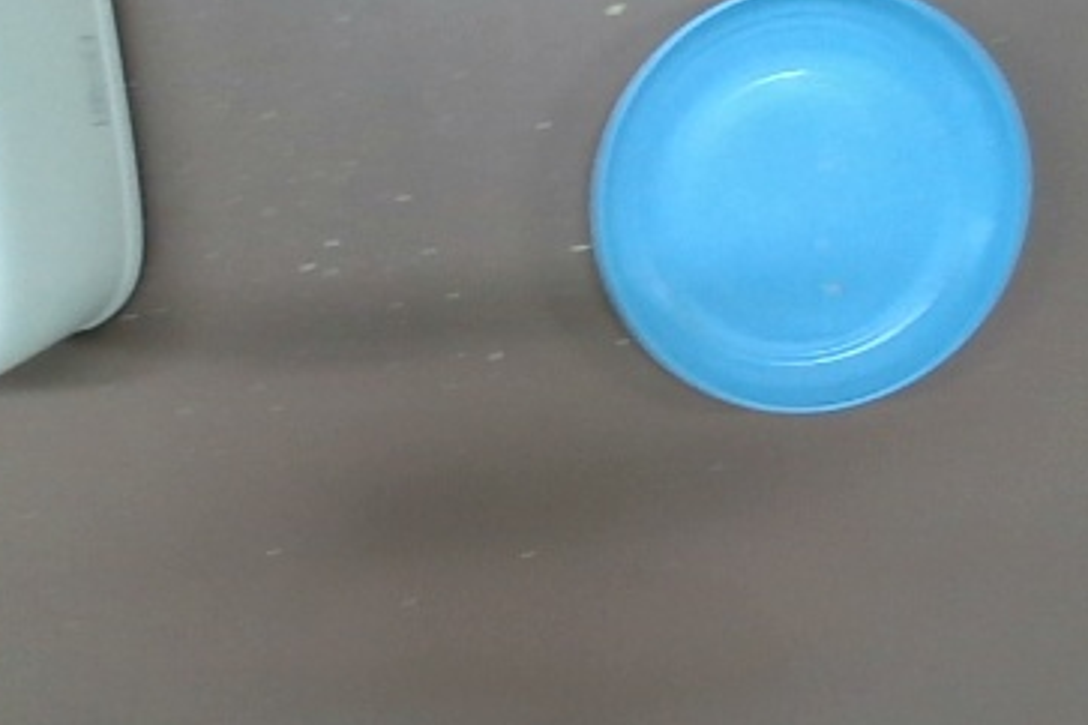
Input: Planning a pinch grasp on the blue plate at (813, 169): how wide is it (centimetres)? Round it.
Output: about 20 cm
